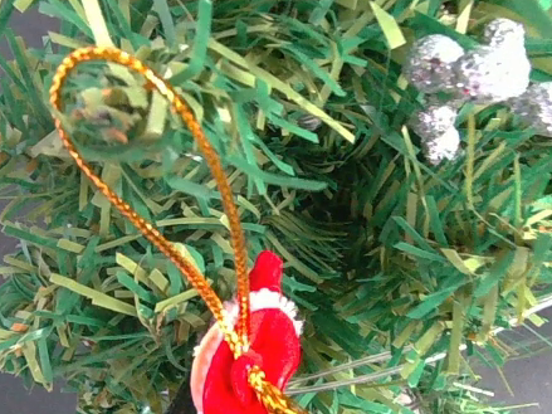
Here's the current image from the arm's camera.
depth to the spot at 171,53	6 centimetres.
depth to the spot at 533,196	9 centimetres.
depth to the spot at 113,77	6 centimetres.
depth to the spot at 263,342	7 centimetres.
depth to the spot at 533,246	8 centimetres.
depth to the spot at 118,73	6 centimetres.
